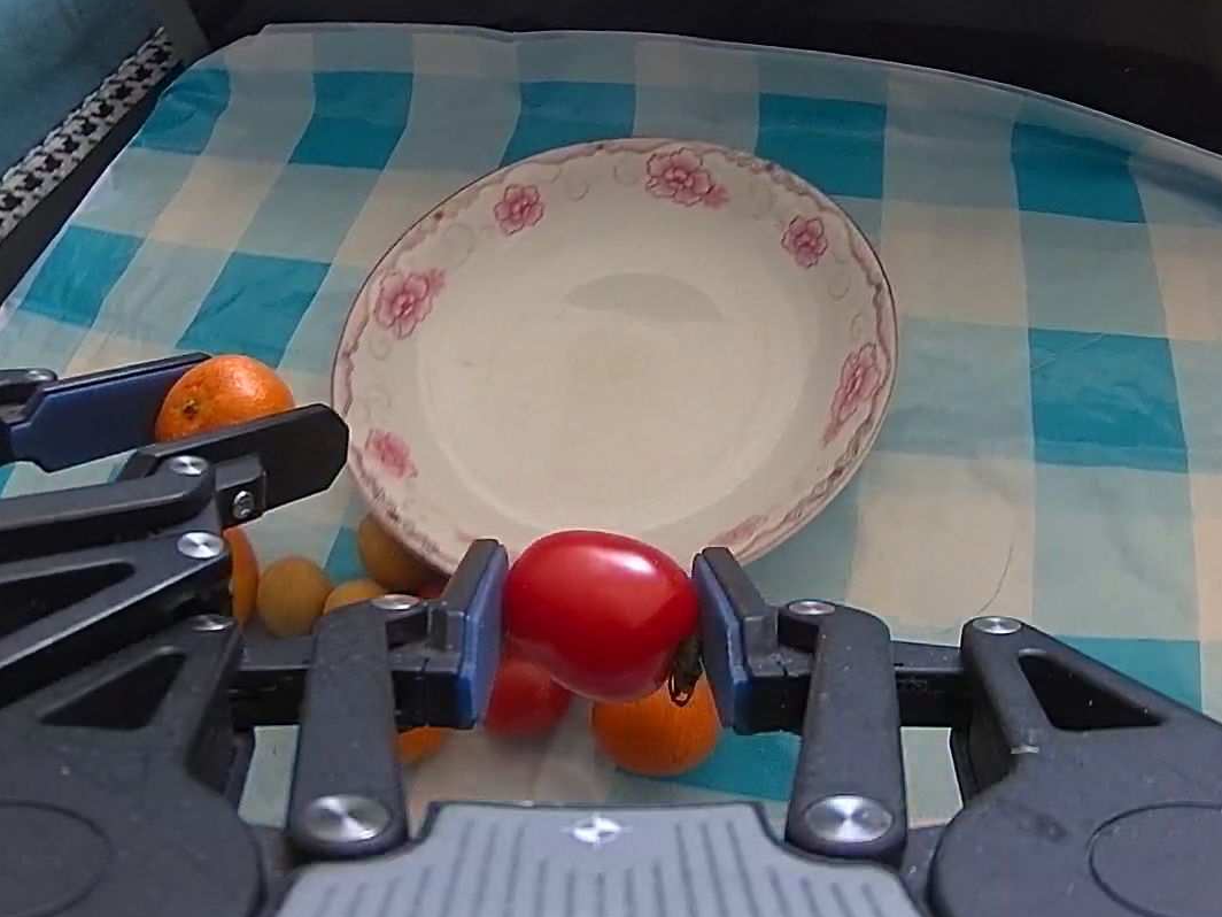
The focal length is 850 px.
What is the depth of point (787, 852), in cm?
5.5
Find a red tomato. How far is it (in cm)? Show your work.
Pixel: (602, 608)
Endpoints: (516, 562), (675, 656)
Span in the image = sqrt((675 - 516)^2 + (656 - 562)^2) = 185 px
True span: about 2.9 cm
Depth = focal length * true span / span in the image = 850 * 2.9 / 185 = 13.3 cm
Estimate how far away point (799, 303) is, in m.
0.288
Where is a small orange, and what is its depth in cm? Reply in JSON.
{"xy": [654, 737], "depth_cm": 20.2}
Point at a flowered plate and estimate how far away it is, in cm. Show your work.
Pixel: (641, 338)
Endpoints: (336, 356), (894, 351)
Span in the image = sqrt((894 - 336)^2 + (356 - 351)^2) = 558 px
True span: about 18.3 cm
Depth = focal length * true span / span in the image = 850 * 18.3 / 558 = 27.9 cm
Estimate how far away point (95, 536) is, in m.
0.101
